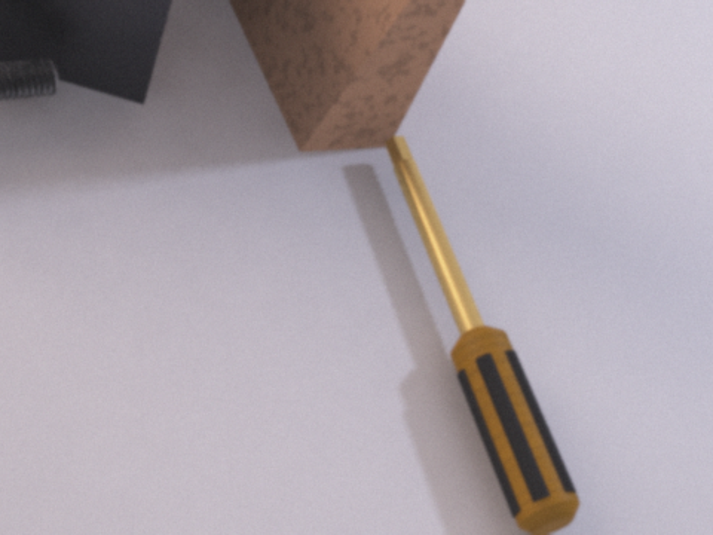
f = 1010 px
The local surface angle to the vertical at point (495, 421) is 21°.
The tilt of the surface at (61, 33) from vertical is 0°.
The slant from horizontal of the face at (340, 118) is 90°.
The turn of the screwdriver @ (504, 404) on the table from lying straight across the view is 72°.
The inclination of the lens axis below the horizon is 47°.
